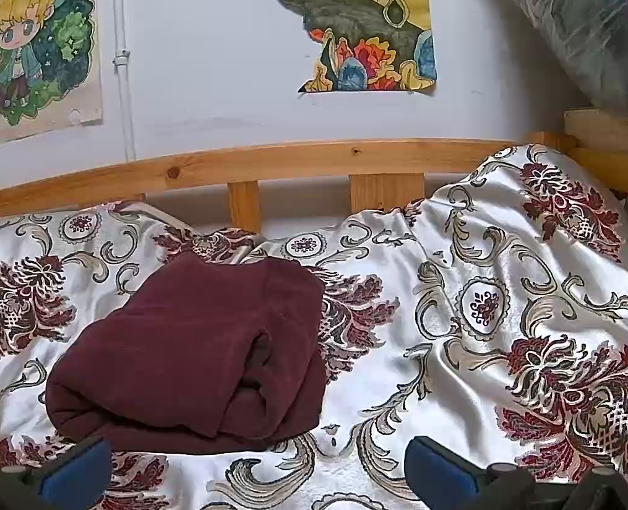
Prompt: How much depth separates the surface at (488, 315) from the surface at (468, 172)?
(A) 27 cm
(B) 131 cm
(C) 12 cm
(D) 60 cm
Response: A

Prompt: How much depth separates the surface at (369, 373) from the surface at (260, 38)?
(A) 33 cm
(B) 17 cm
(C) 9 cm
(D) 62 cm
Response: A

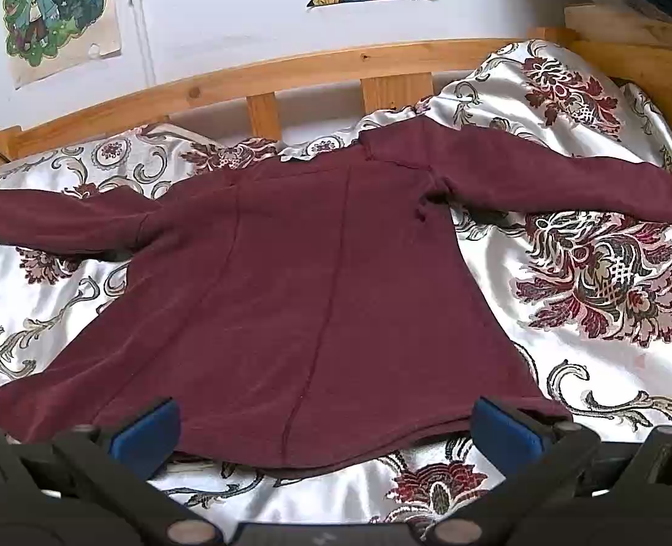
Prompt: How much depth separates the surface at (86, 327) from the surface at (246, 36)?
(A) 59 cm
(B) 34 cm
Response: B

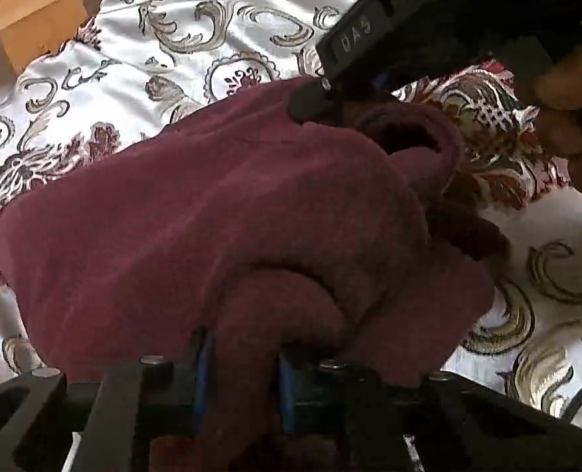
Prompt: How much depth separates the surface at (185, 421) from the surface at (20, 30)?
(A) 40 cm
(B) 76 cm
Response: A

